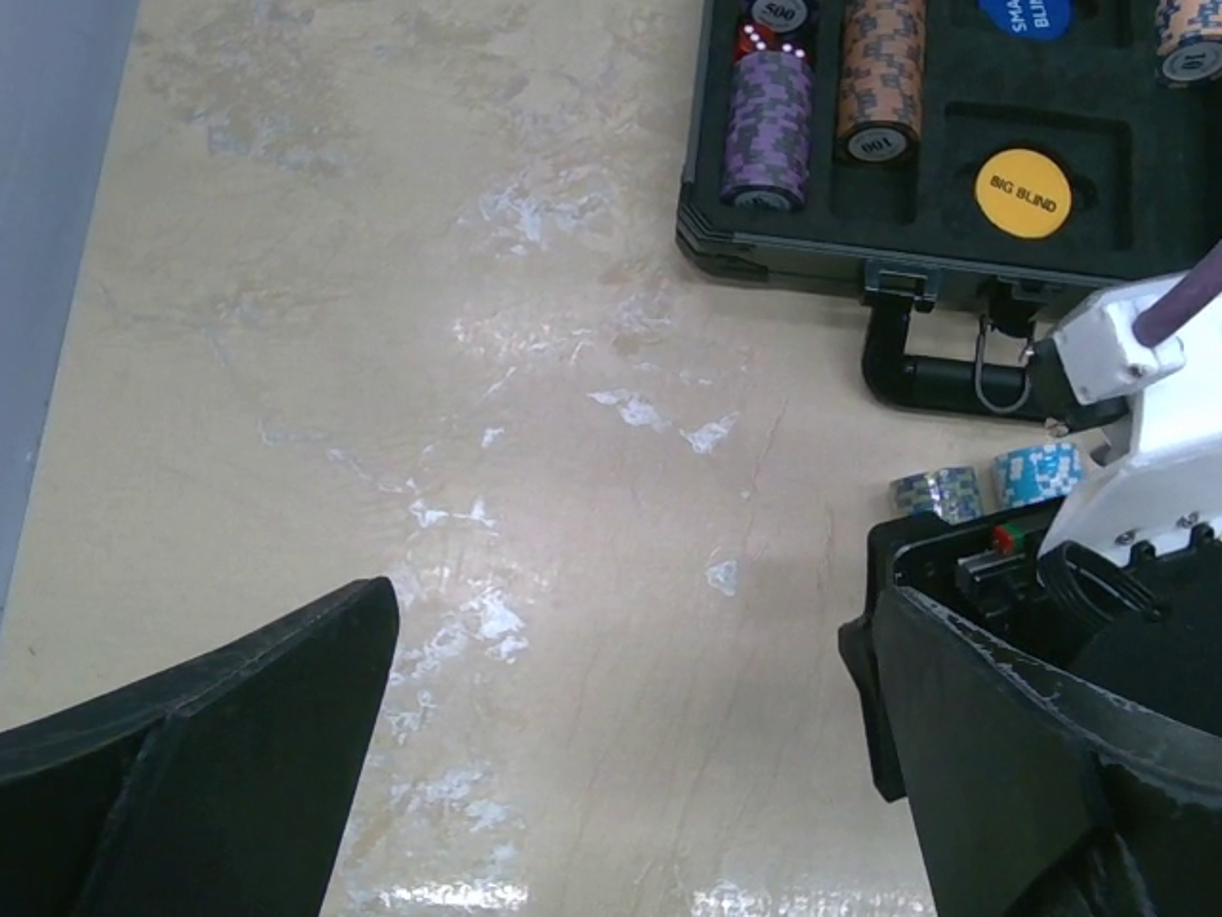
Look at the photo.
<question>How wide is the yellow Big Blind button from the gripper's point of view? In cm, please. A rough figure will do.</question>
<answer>roughly 5 cm</answer>
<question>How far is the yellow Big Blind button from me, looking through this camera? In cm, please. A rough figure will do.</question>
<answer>roughly 41 cm</answer>
